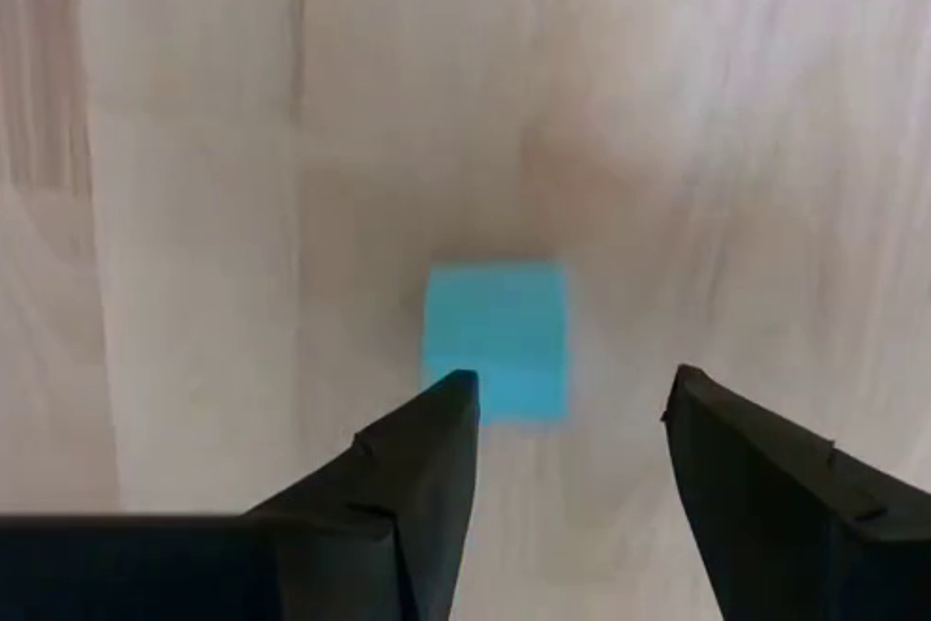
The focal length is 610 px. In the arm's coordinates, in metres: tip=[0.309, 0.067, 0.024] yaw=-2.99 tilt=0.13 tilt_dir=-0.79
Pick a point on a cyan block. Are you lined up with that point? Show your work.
Cyan block: at (496, 338)
Going straight down, the gripper lands at: (581, 334)
Offset right in the image ≈ -0.016 m
Offset up in the image ≈ 0.006 m
Image right, in the arm's axes = (cos(yaw), sin(yaw)) = (cos(-2.99), sin(-2.99)) = (-0.989, -0.151)
Image up, in the arm's axes = (-sin(yaw), cos(yaw)) = (0.151, -0.989)
Move = offset right × image right + offset up × image up = -0.016 × (-0.989, -0.151) + 0.006 × (0.151, -0.989) = (0.017, -0.004) m
Goal = tip + move = (0.309, 0.067) + (0.017, -0.004) = (0.326, 0.063) m
Distance to move = √(0.017² + (-0.004)²) = 0.017 m
Lined up (within 0.02 m)? 0.017 < 0.02, so yes
